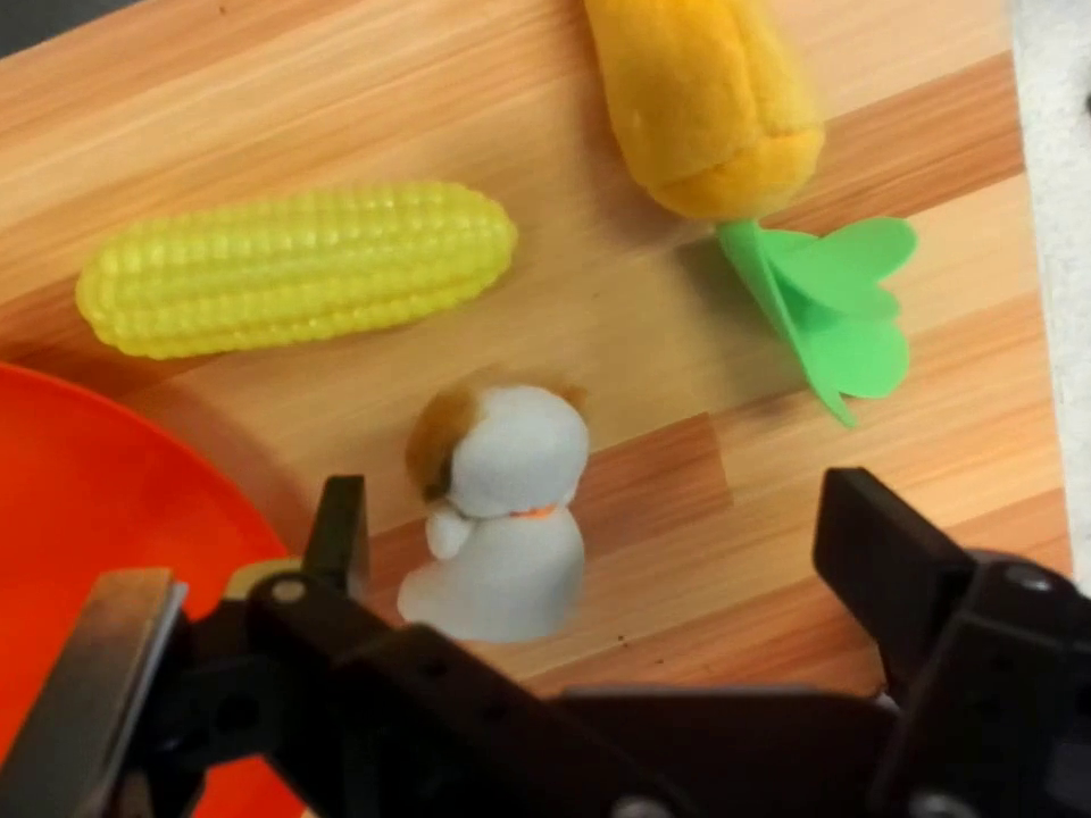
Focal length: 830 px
Operator: Can you estimate how wide the yellow corn toy at [335, 263] actually is?
Robot: roughly 1 in
Operator: Length of the straight line joining the white small doll at [497, 452] and the yellow corn toy at [335, 263]?
Robot: roughly 2 in
Operator: The length of the yellow corn toy at [335, 263] is what?
Robot: roughly 4 in
